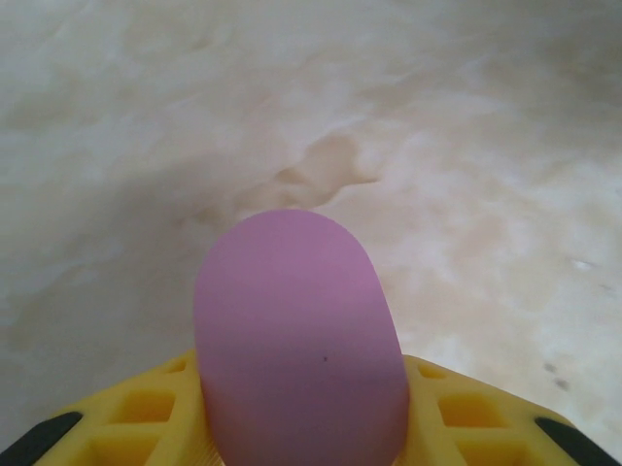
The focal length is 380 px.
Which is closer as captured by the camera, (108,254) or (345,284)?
(345,284)

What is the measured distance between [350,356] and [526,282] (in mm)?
135

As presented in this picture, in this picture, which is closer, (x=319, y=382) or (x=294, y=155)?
(x=319, y=382)

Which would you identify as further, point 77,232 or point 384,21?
point 384,21

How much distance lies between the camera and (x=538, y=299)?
17.1 centimetres

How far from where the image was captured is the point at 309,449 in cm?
6.9

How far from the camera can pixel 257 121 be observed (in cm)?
16.3

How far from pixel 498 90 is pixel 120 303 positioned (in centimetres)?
19.8

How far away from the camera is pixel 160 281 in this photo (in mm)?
143

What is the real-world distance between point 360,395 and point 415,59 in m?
0.167

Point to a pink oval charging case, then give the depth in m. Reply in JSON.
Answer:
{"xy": [296, 331], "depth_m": 0.074}

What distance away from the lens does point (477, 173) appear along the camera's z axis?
0.585 ft

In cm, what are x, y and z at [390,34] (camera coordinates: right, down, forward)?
(4.2, -9.8, 18.4)

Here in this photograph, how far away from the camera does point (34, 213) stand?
140mm

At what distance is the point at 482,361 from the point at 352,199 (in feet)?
0.288

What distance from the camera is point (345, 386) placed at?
0.233ft

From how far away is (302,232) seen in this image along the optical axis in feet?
0.276

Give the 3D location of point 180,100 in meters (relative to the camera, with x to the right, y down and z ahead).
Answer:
(-0.052, -0.057, 0.159)
